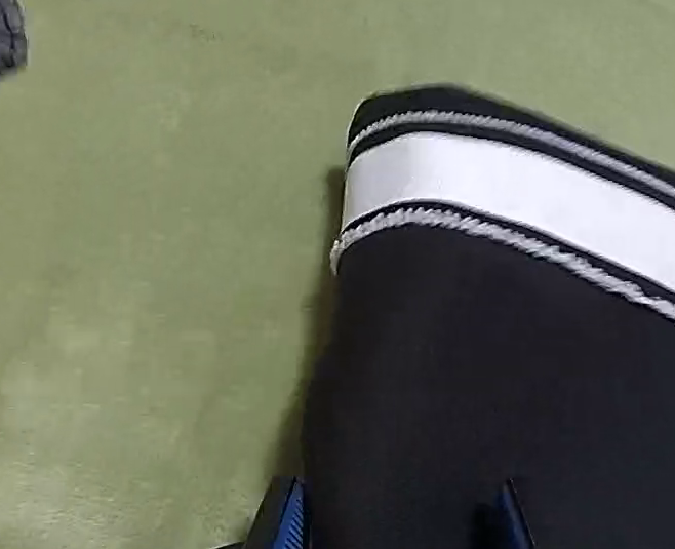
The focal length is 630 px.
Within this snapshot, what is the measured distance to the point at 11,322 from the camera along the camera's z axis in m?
0.16

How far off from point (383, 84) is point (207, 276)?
0.403ft

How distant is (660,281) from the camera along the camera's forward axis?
164mm

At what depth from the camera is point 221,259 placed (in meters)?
0.18

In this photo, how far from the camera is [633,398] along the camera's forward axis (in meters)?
0.14

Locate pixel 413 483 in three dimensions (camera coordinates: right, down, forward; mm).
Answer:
(15, 42, 122)

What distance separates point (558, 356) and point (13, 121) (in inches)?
7.94

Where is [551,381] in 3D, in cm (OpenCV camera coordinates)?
(5.1, 2.5, 14.3)

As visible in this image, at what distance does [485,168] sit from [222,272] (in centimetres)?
8.0

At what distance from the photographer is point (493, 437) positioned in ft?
0.43

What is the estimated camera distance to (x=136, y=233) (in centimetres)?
18.5

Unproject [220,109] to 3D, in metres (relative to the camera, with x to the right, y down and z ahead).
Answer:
(-0.044, -0.062, 0.229)

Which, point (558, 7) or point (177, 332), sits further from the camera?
point (558, 7)

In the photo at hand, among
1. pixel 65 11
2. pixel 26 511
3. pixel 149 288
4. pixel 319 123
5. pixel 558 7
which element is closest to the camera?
pixel 26 511

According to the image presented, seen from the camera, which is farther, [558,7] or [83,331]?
[558,7]

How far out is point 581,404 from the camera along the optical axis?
14.1 cm

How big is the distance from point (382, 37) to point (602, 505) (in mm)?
227

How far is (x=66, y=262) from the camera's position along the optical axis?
0.17 meters

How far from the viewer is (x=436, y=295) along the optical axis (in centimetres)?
14.9

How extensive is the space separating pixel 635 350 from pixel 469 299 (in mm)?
48

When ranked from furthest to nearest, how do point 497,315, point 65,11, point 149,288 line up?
point 65,11, point 149,288, point 497,315

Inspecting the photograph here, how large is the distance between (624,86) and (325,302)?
0.716 feet

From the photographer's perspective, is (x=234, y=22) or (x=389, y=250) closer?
(x=389, y=250)
